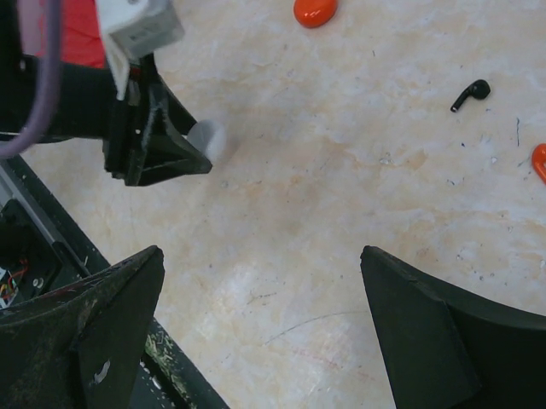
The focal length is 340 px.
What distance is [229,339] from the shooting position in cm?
31.9

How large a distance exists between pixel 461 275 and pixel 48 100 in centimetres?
32.5

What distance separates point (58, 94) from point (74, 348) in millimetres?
218

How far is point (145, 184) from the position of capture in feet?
1.03

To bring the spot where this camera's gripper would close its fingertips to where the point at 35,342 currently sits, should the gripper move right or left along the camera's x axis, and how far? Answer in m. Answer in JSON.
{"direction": "left", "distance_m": 0.044}

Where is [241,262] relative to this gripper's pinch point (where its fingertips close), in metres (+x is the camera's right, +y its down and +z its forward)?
(-0.027, 0.036, 0.187)

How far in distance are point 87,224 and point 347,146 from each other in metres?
0.36

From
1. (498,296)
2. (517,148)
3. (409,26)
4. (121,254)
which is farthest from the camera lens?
(121,254)

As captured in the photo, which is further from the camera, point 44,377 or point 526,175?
point 526,175

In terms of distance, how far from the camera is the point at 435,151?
0.933 ft

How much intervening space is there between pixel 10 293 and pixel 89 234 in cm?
15.7

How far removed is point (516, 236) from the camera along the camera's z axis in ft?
0.80

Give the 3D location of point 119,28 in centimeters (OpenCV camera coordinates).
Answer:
(-9.2, -10.8, 19.9)

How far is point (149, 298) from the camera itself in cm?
13.1

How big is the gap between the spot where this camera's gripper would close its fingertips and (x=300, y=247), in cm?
16.8

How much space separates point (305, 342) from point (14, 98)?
283mm

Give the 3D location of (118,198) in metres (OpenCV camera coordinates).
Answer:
(-0.207, -0.012, 0.444)

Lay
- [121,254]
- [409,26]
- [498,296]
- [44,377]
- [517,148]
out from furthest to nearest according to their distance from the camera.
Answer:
[121,254], [409,26], [517,148], [498,296], [44,377]

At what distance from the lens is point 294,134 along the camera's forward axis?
0.35 m

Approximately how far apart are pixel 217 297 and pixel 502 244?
253mm

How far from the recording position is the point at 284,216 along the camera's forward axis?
1.082 ft

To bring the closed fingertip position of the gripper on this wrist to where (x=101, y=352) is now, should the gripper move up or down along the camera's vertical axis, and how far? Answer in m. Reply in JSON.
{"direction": "down", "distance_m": 0.020}

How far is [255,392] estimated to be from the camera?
0.29 meters

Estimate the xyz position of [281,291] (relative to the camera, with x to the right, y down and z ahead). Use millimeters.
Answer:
(8, 78, 310)

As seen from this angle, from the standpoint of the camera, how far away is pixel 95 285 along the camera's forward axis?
96 millimetres

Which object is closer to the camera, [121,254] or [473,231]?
[473,231]

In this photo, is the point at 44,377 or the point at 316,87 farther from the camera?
the point at 316,87
